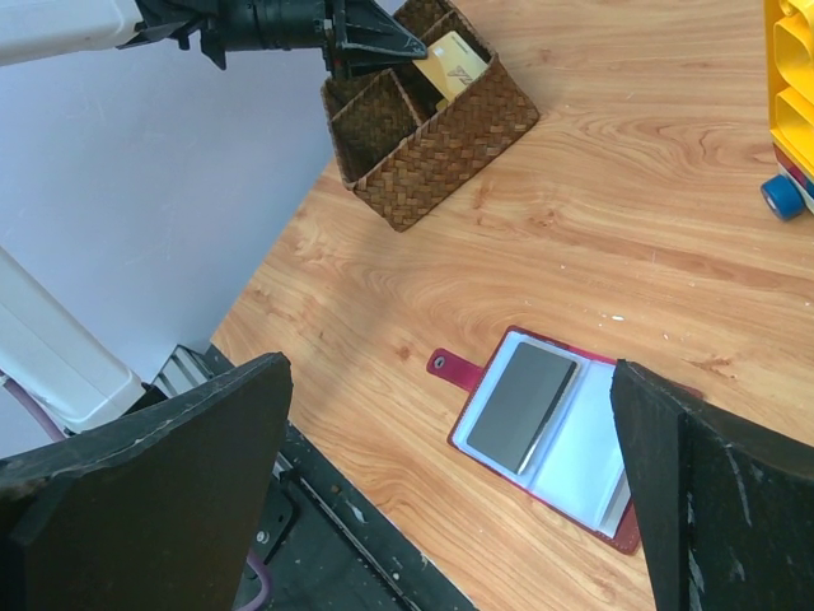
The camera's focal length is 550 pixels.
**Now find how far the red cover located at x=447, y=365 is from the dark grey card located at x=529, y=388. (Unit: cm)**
Straight line: 8.5 cm.

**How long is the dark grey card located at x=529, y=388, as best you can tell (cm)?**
8.4 cm or so.

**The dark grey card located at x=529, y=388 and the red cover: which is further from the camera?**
The red cover, it's more distant.

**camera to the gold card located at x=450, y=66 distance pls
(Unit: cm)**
It's 53.5 cm away.

